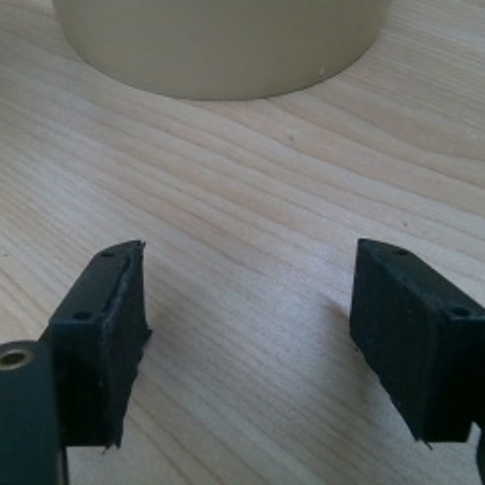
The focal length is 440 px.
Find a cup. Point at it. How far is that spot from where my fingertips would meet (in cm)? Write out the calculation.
Where the fingertips would meet: at (246, 267), depth ≈ 11.2 cm
Cup: at (199, 49), depth ≈ 13.6 cm
Ahead = object depth - fingertip depth = 13.6 - 11.2 = 2.4 cm
Right of the fingertips ≈ -1.3 cm
Down from the fingertips ≈ -6.6 cm
Distance = √(ahead² + right² + down²) = √(2.4² + (-1.3)² + (-6.6)²) = 7.1 cm
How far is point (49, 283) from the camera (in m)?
0.11
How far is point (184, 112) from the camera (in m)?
0.15
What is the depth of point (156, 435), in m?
0.10
